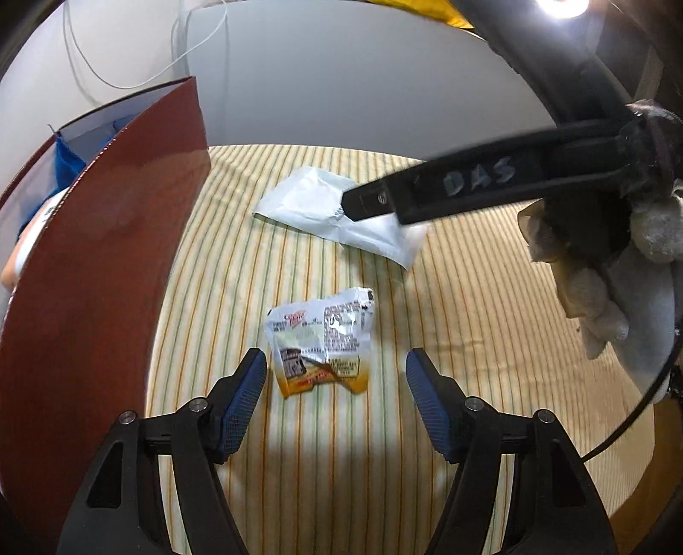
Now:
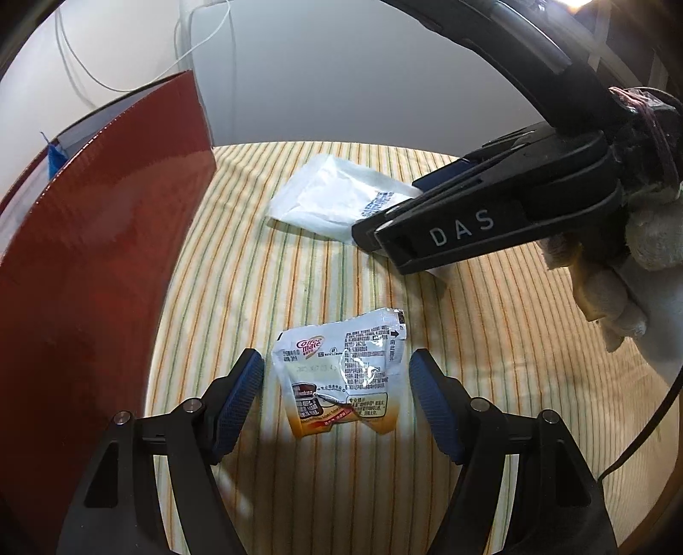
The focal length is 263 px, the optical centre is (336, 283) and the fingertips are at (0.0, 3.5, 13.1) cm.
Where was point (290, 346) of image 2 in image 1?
[279, 319]
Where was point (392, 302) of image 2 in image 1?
[363, 284]
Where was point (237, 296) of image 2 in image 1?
[232, 278]
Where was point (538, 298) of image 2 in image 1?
[496, 284]
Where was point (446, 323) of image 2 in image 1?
[410, 303]
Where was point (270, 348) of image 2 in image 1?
[261, 320]
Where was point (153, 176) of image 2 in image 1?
[156, 172]
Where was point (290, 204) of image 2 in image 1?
[277, 203]
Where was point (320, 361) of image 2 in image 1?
[304, 329]
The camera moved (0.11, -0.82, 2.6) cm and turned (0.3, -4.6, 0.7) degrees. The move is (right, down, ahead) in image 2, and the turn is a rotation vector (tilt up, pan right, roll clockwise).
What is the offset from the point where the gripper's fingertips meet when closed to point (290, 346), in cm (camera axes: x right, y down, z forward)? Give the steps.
Match in image 1: (279, 319)
Lens distortion: small
Without the rotation = (279, 319) rotated by (-0.3, 4.6, -0.7) degrees = (301, 320)
Shift in y = 320 - 346 = -26 px
Pixels from centre = 320 - 283 = 37 px
Depth = (focal length × move down - pixels from centre × move ahead) / shift = (263 × (-0.82) - 37 × 2.6) / (-26) = (-215.66 - 96.2) / (-26) = -311.86 / (-26) = 12.0 cm
Right of the camera = (x - centre x) × depth / focal length = (290 - 336) × 12.0 / 263 = -2.1 cm
Down from the camera = (y - centre y) × depth / focal length = (346 - 283) × 12.0 / 263 = 2.9 cm
From the fingertips = (right, down, depth) - fingertips = (-2.1, 2.9, 12.0) - (0.0, 3.5, 13.1) = (-2.1, -0.6, -1.1) cm
Between the fingers? maybe
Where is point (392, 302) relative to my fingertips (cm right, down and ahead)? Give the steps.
Match in image 1: (363, 284)
Lens distortion: small
Without the rotation = (363, 284) rotated by (-0.3, 4.6, -0.7) degrees = (385, 285)
Shift in y = 285 - 302 = -17 px
Pixels from centre = 285 - 283 = 2 px
Depth = (focal length × move down - pixels from centre × move ahead) / shift = (263 × (-0.82) - 2 × 2.6) / (-17) = (-215.66 - 5.2) / (-17) = -220.86 / (-17) = 13.0 cm
Right of the camera = (x - centre x) × depth / focal length = (392 - 336) × 13.0 / 263 = 2.8 cm
Down from the camera = (y - centre y) × depth / focal length = (302 - 283) × 13.0 / 263 = 0.9 cm
From the fingertips = (right, down, depth) - fingertips = (2.8, 0.9, 13.0) - (0.0, 3.5, 13.1) = (2.8, -2.6, -0.1) cm
Between the fingers? no
